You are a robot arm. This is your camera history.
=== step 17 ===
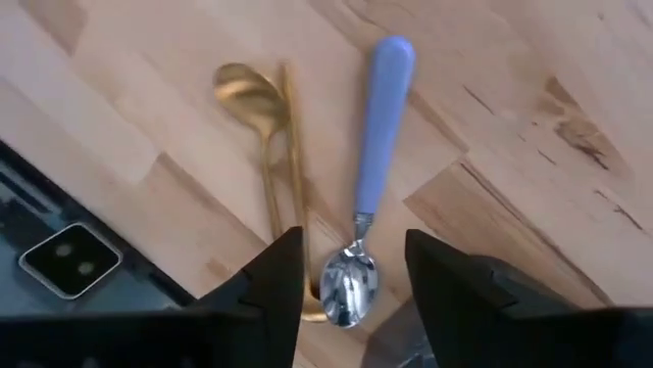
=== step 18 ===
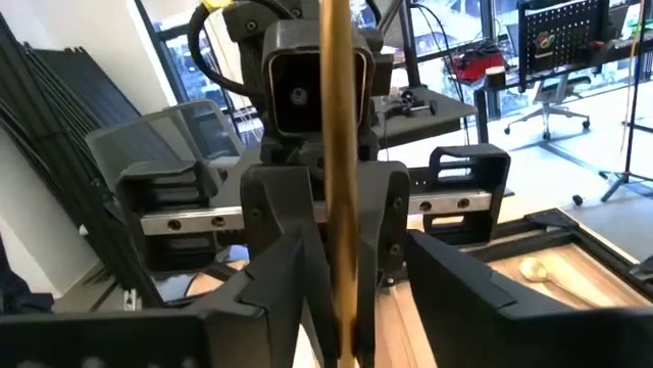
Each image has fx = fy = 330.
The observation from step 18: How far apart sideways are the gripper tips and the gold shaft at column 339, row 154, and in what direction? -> Lining my fingers up with the gold shaft at column 339, row 154 takes a sideways move of 0.009 m left.
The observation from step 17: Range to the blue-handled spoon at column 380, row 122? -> Looking through the camera, the blue-handled spoon at column 380, row 122 is about 0.160 m away.
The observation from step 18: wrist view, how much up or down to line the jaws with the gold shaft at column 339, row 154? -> From the hand camera's perspective, the gold shaft at column 339, row 154 is offset from the gripper centerline by 0.030 m up.
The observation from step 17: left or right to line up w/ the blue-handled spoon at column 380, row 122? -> The blue-handled spoon at column 380, row 122 lies to the gripper's right.
